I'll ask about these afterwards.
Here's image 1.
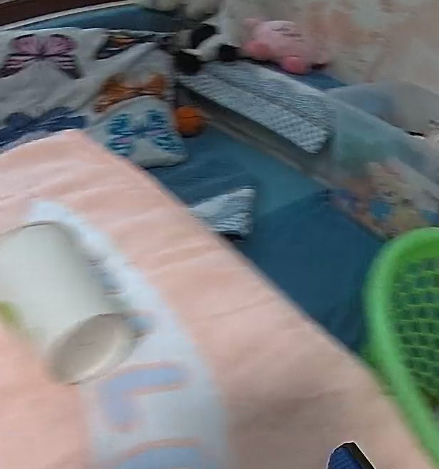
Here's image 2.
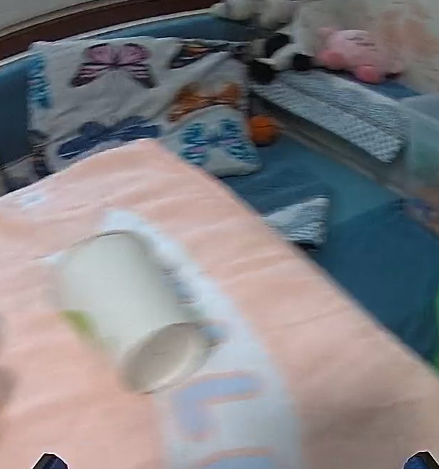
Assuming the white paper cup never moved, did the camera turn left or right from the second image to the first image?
right
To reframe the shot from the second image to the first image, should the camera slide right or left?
right
